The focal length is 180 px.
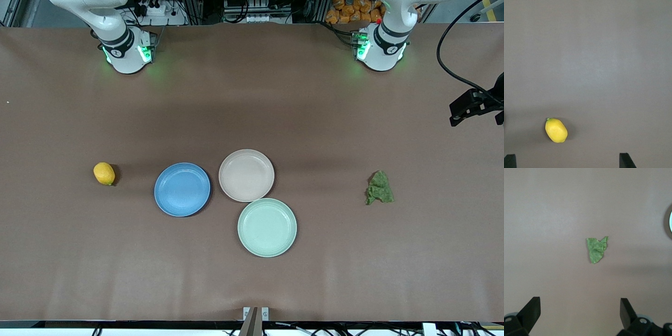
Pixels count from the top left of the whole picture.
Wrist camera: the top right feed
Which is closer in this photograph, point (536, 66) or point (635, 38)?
point (536, 66)

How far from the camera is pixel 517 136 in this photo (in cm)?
59.0

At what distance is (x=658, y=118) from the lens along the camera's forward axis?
64.7cm

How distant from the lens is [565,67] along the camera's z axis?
610 millimetres

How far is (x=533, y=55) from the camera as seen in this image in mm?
598

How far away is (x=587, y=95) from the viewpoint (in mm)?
618

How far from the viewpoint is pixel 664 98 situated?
0.649m

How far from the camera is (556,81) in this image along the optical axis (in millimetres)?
606

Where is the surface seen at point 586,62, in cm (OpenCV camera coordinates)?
(-0.7, -7.5, 61.8)

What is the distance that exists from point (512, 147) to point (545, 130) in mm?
130

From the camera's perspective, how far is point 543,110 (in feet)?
1.970

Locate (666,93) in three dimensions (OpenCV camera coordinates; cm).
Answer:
(28.7, 3.5, 65.1)

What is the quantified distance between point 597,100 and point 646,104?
182 millimetres

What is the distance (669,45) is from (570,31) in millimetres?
361

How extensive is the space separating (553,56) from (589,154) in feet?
1.208

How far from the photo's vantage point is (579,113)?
61.4cm

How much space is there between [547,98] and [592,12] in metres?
0.338

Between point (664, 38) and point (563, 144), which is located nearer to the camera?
point (563, 144)

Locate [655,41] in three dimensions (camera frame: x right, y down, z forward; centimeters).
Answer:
(24.1, -15.1, 64.6)

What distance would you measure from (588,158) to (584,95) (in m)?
0.229
